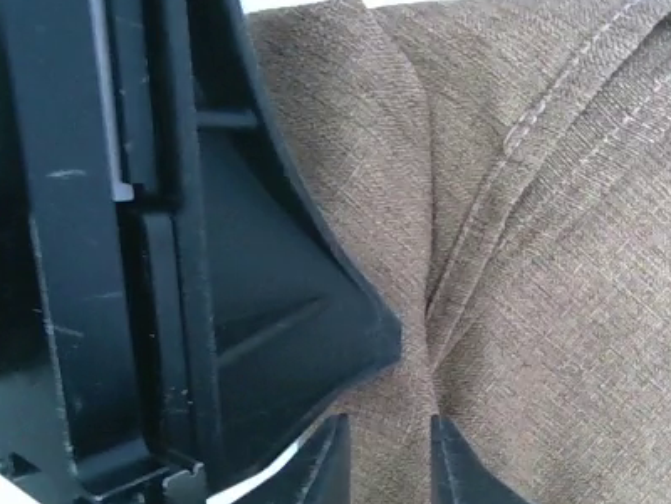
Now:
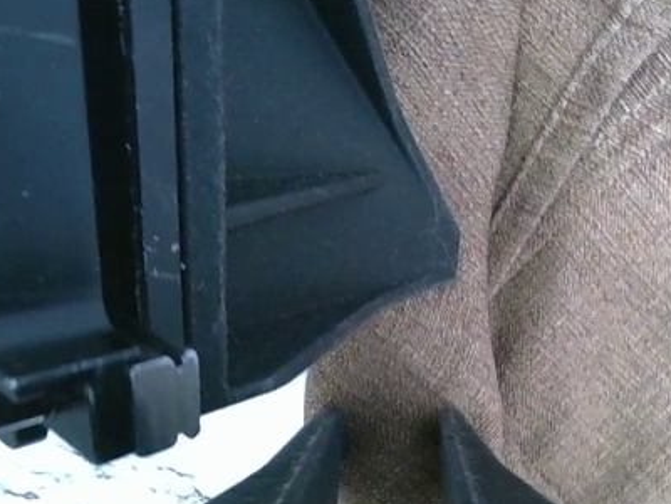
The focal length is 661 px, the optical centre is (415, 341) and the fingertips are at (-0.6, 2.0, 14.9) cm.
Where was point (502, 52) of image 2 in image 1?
[419, 186]
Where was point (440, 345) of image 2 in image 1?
[403, 406]
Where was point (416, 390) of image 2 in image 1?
[392, 445]
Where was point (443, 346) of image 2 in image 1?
[406, 407]
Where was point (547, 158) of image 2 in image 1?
[463, 261]
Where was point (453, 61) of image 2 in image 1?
[380, 200]
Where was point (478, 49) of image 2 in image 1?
[399, 187]
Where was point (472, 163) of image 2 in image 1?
[405, 270]
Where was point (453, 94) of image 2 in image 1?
[383, 223]
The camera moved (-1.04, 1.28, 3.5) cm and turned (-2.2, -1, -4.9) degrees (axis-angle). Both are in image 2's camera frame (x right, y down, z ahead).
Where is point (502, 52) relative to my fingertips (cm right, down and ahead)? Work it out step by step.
In image 1: (419, 186)
Lens distortion: small
With the camera's turn undone = (419, 186) rotated by (2.2, 1, 4.9) degrees = (445, 160)
Shift in y = 160 - 52 = 108 px
Pixels from centre = 160 - 341 = -181 px
Depth = (focal length * move down - pixels from centre * move ahead) / shift = (661 * 1.28 - (-181) * 3.5) / 108 = (846.08 - (-633.5)) / 108 = 1479.58 / 108 = 13.7 cm
Right of the camera = (x - centre x) * depth / focal length = (502 - 415) * 13.7 / 661 = 1.8 cm
Down from the camera = (y - centre y) * depth / focal length = (52 - 341) * 13.7 / 661 = -6.0 cm
Offset = (right, down, depth) - fingertips = (1.8, -6.0, 13.7) - (-0.6, 2.0, 14.9) = (2.4, -8.0, -1.2) cm
Would the fingertips close on that exact spot? no
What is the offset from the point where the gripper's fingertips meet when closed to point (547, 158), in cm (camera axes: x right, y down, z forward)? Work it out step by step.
In image 1: (463, 261)
Lens distortion: small
With the camera's turn undone = (463, 261) rotated by (2.2, 1, 4.9) degrees = (483, 240)
Shift in y = 240 - 158 = 82 px
Pixels from centre = 240 - 341 = -101 px
Depth = (focal length * move down - pixels from centre * move ahead) / shift = (661 * 1.28 - (-101) * 3.5) / 82 = (846.08 - (-353.5)) / 82 = 1199.58 / 82 = 14.6 cm
Right of the camera = (x - centre x) * depth / focal length = (547 - 415) * 14.6 / 661 = 2.9 cm
Down from the camera = (y - centre y) * depth / focal length = (158 - 341) * 14.6 / 661 = -4.0 cm
Offset = (right, down, depth) - fingertips = (2.9, -4.0, 14.6) - (-0.6, 2.0, 14.9) = (3.5, -6.0, -0.3) cm
Would the fingertips close on that exact spot? no
